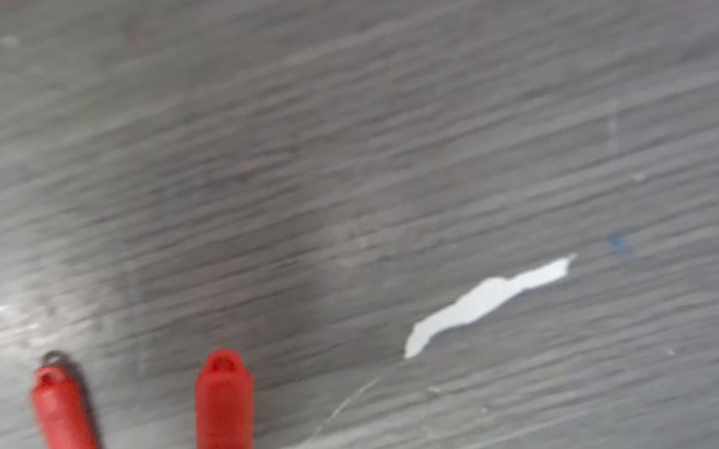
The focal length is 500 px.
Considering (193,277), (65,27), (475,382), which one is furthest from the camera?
(475,382)

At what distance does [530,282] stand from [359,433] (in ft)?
0.146

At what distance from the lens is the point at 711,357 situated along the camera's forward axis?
4.78 inches

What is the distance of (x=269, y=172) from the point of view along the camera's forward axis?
0.082m

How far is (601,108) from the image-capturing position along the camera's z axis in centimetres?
9.3

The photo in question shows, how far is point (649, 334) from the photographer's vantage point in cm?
11.5

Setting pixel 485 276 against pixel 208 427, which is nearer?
pixel 208 427

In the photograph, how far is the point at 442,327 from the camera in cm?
10.3

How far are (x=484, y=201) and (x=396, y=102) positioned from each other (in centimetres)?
2.4

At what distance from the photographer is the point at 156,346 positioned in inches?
3.50

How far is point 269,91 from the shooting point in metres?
0.077

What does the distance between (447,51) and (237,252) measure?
0.045 m

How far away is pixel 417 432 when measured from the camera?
112 mm

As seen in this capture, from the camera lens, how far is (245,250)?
0.283 feet

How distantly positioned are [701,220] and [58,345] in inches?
4.72

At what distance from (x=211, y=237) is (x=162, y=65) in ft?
0.091

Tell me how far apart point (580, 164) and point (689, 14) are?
2.4cm

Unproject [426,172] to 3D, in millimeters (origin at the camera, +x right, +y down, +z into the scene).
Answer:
(10, -8, 90)

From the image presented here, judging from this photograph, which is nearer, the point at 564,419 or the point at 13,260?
the point at 13,260

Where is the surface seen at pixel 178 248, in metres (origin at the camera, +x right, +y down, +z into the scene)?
(-0.032, 0.004, 0.083)

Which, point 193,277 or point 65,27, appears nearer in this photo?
point 65,27

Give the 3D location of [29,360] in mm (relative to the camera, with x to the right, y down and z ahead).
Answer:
(-62, 24, 83)

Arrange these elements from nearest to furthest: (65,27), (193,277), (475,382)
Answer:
(65,27), (193,277), (475,382)
